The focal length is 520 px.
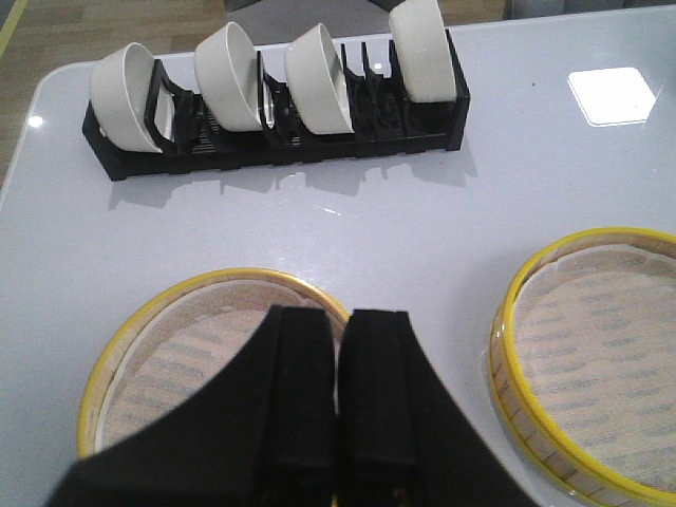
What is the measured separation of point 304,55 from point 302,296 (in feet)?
0.805

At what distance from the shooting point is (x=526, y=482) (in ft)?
1.308

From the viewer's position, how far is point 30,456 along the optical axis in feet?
1.397

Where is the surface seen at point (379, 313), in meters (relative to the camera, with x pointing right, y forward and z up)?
(0.009, 0.115, -0.018)

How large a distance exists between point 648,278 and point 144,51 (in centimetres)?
55.3

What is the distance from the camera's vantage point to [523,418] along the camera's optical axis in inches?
15.16

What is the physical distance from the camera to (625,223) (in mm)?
531

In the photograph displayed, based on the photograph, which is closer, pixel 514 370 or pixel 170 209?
pixel 514 370

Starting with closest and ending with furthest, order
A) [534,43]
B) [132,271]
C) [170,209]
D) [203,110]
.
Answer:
1. [132,271]
2. [170,209]
3. [203,110]
4. [534,43]

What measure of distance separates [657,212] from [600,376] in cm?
21.9

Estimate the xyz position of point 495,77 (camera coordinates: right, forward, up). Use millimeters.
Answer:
(203, 674, 197)

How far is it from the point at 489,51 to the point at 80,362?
61.4 cm

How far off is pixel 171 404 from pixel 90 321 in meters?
0.131

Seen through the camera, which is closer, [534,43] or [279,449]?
[279,449]

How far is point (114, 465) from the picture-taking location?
0.064 m

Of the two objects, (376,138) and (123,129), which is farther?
(376,138)

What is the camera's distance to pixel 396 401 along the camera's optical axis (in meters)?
0.084

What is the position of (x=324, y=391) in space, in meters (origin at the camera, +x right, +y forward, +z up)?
(-0.002, 0.085, -0.026)

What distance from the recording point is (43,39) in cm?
224.1

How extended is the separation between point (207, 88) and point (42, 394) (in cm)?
32.5

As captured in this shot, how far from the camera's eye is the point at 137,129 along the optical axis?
53.7 cm

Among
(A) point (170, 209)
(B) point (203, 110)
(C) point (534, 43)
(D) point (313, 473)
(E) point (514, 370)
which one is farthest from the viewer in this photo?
(C) point (534, 43)

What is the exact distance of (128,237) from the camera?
0.550 meters
